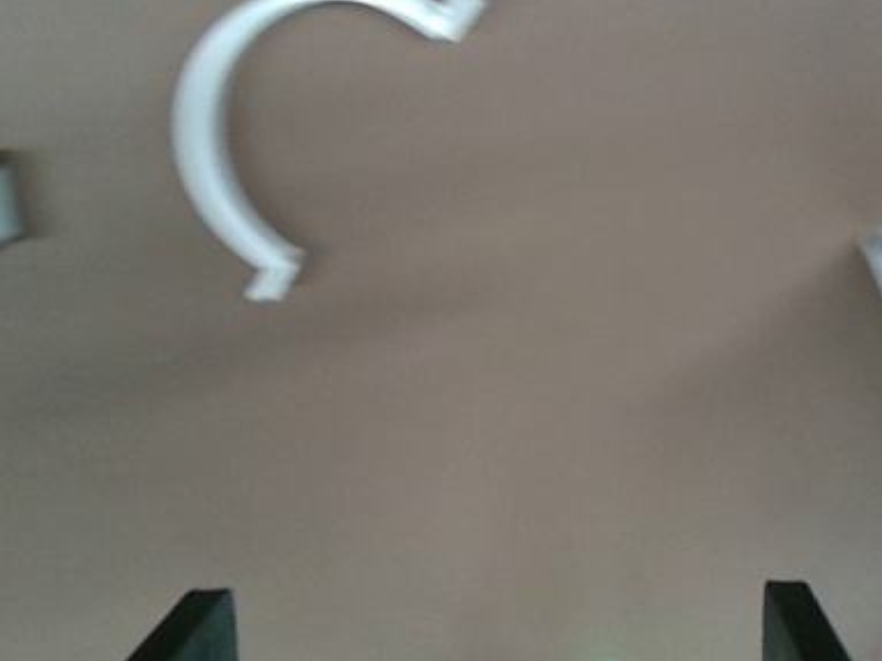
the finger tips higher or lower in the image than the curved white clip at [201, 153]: lower
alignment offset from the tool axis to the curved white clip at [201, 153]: left: 174 millimeters and up: 94 millimeters
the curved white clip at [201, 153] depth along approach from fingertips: 301 millimeters
